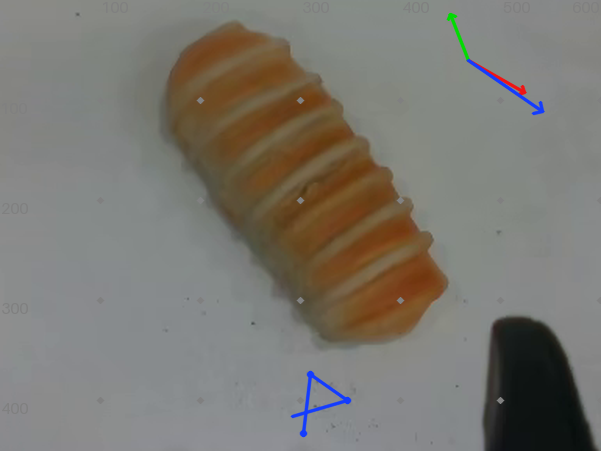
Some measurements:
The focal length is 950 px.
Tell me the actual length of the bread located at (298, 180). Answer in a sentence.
The physical length of the bread located at (298, 180) comes to roughly 118 mm.
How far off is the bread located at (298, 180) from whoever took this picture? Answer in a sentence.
From where the picture was taken, the bread located at (298, 180) is about 306 mm away.
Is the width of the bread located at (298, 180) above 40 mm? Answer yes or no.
Yes.
